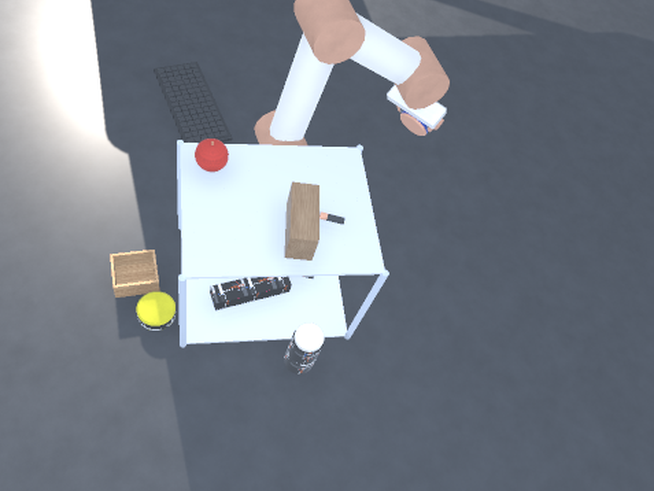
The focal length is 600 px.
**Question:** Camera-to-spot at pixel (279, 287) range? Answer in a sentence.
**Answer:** In this image, the depth of the spot at pixel (279, 287) is roughly 1.41 m.

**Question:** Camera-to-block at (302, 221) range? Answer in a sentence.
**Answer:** In this image, the depth of the block at (302, 221) is roughly 1.10 m.

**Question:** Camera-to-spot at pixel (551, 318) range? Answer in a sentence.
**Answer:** In this image, the depth of the spot at pixel (551, 318) is roughly 1.58 m.

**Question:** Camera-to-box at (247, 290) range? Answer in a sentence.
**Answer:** In this image, the depth of the box at (247, 290) is roughly 1.39 m.

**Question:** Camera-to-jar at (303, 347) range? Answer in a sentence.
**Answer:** In this image, the depth of the jar at (303, 347) is roughly 1.23 m.

